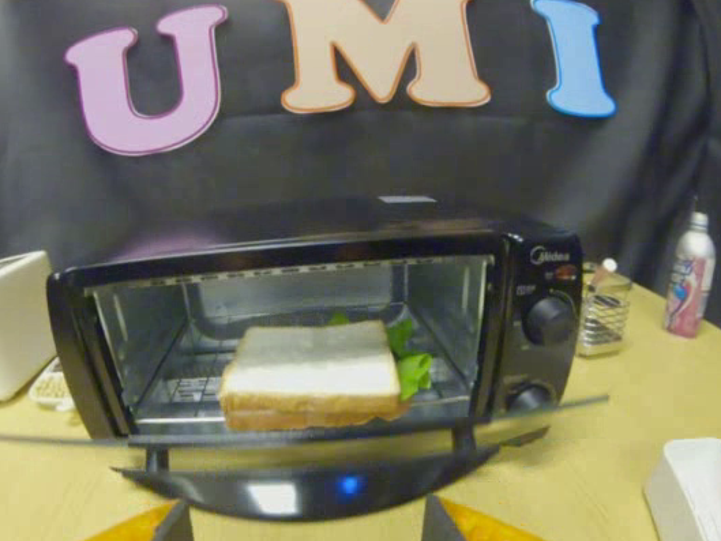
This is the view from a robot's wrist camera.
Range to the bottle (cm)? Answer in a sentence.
From the lens, the bottle is about 51.4 centimetres away.
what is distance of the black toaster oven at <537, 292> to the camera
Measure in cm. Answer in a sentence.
The picture puts the black toaster oven at <537, 292> at a depth of 27.7 centimetres.
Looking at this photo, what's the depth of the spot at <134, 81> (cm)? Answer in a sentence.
The camera is separated from the spot at <134, 81> by 63.5 centimetres.
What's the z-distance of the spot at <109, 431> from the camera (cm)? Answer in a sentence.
The estimated depth of the spot at <109, 431> from the camera is 25.4 centimetres.
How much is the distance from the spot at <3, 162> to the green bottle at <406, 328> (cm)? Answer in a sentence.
I can't see the green bottle here.
